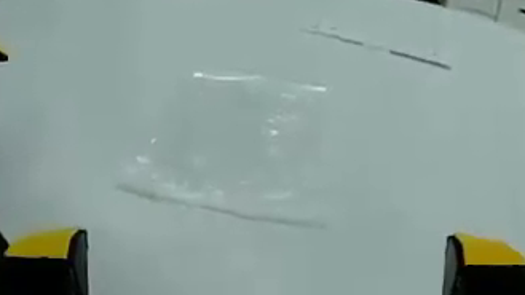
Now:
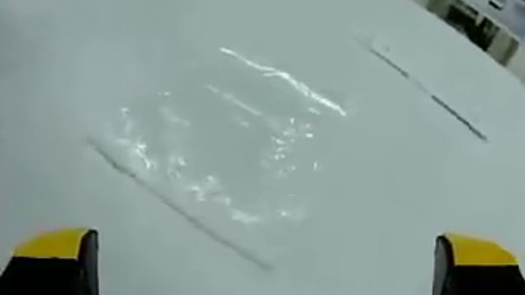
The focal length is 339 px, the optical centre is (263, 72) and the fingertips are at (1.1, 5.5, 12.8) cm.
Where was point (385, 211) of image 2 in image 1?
[392, 150]
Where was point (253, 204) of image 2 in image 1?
[279, 183]
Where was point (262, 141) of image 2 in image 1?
[263, 133]
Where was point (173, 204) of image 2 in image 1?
[214, 208]
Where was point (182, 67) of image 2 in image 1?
[168, 101]
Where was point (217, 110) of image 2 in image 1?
[214, 123]
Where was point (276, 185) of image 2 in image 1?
[291, 163]
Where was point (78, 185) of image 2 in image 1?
[125, 224]
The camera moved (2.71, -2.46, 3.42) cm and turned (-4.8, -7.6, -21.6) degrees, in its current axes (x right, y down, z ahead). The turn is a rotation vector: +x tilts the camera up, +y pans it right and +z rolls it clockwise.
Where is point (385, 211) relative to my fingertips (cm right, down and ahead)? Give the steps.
Match in image 1: (392, 150)
Lens distortion: too large to triangulate
Depth ≈ 27.8 cm
Right of the camera ≈ 11.2 cm
Down from the camera ≈ 12.7 cm
From the fingertips = (right, down, depth) - fingertips = (11.2, 12.7, 27.8) - (1.1, 5.5, 12.8) = (10.1, 7.2, 15.0) cm
Between the fingers? no
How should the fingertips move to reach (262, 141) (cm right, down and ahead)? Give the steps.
Match in image 1: (263, 133)
Lens distortion: small
With the camera's turn undone = (263, 133) rotated by (4.8, 7.6, 21.6) degrees = (290, 109)
Shift in y = 109 - 141 = -32 px
Pixels from centre = 109 - 72 = 37 px
Depth = (focal length * move down - pixels from centre * move ahead) / shift = (339 * (-2.46) - 37 * 3.42) / (-32) = (-833.94 - 126.54) / (-32) = -960.48 / (-32) = 30.0 cm
Right of the camera = (x - centre x) * depth / focal length = (262 - 263) * 30.0 / 339 = -0.1 cm
Down from the camera = (y - centre y) * depth / focal length = (141 - 72) * 30.0 / 339 = 6.1 cm
From the fingertips = (right, down, depth) - fingertips = (-0.1, 6.1, 30.0) - (1.1, 5.5, 12.8) = (-1.2, 0.6, 17.2) cm
Between the fingers? no
